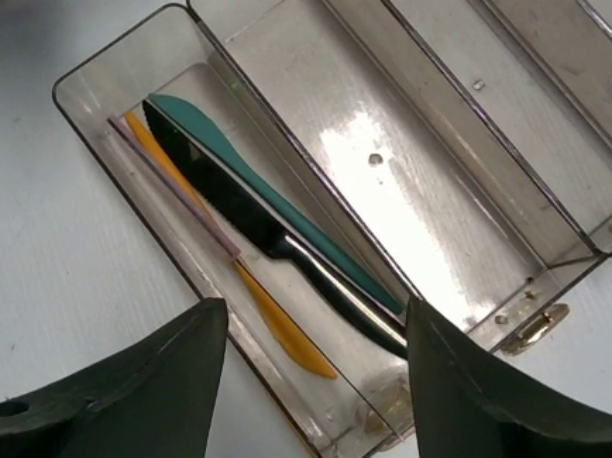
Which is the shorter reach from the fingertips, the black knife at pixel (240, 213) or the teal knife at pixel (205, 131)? black knife
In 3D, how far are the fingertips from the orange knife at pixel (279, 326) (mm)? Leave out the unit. 159
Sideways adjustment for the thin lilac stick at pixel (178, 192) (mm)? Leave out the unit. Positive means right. -83
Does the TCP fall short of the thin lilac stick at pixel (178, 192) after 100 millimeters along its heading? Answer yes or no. Yes
